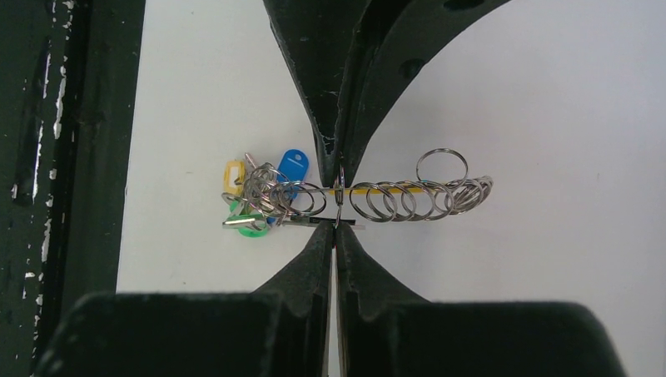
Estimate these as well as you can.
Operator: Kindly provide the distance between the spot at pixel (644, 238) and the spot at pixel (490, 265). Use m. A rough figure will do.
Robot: 0.28
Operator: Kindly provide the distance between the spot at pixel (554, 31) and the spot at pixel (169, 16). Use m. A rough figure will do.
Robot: 0.42
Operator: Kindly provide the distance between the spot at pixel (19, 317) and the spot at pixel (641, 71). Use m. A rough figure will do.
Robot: 0.72
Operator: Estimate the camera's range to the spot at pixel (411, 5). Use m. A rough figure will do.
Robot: 0.08
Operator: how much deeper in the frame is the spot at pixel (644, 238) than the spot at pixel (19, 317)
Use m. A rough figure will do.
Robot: 0.26
